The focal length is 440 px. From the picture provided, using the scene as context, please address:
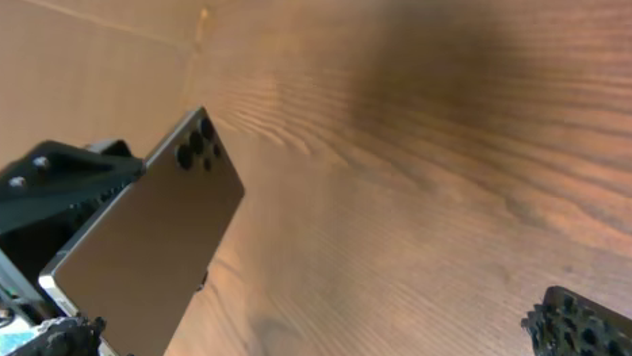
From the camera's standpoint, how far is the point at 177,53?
0.86 m

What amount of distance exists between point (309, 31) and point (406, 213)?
0.908 ft

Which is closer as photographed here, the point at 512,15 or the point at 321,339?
the point at 512,15

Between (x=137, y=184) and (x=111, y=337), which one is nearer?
(x=111, y=337)

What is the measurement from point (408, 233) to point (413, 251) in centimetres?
1.5

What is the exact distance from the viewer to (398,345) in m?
0.34

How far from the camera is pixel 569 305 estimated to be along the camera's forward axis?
3.31 inches

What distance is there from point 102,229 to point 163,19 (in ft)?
2.45

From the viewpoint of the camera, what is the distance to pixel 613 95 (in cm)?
23.9

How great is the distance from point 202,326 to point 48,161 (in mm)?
478

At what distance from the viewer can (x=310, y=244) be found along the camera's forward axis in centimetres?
45.3

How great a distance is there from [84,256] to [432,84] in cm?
27.3

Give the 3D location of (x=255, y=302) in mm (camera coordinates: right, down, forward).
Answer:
(-74, 151, 531)

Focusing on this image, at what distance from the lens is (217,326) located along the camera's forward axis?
0.61 m

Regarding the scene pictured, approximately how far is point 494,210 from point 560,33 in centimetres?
11.5

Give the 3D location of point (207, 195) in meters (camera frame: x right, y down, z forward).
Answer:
(-0.070, 0.011, 0.280)

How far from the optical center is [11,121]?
2.397 feet

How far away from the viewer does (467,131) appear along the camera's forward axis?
12.39 inches

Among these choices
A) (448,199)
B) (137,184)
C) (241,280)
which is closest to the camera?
(137,184)

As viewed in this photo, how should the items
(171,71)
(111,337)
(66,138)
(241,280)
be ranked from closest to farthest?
(111,337), (241,280), (66,138), (171,71)

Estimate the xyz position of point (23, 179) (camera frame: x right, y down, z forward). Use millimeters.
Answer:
(-153, 1, 223)

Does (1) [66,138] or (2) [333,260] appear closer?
(2) [333,260]

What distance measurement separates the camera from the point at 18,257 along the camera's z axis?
0.730 ft
